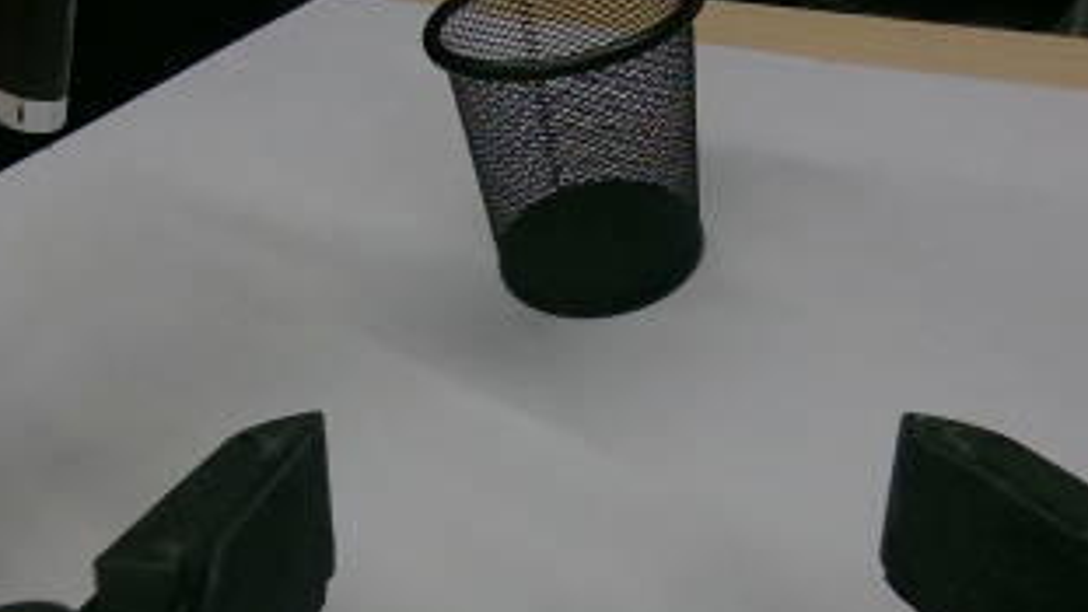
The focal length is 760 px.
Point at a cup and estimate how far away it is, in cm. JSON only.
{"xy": [582, 148], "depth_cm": 23.4}
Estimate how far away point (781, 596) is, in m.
0.20
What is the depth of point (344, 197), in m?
0.38
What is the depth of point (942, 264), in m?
0.27
